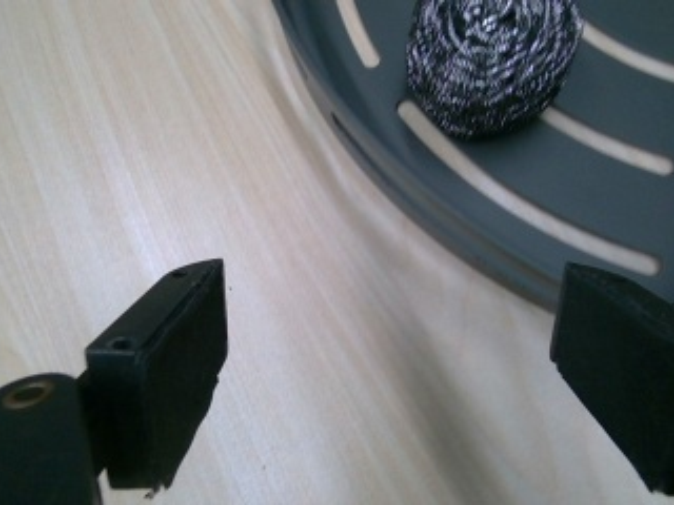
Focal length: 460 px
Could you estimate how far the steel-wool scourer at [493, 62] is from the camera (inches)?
6 in
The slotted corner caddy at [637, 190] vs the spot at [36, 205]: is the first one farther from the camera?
no
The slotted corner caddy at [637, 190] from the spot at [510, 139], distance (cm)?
5 cm
